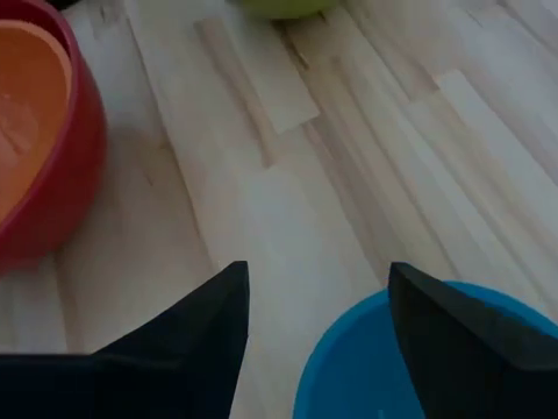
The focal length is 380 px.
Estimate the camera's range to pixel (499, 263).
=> 0.261 m
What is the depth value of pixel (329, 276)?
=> 0.287 m
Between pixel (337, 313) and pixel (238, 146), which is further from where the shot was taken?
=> Pixel (238, 146)
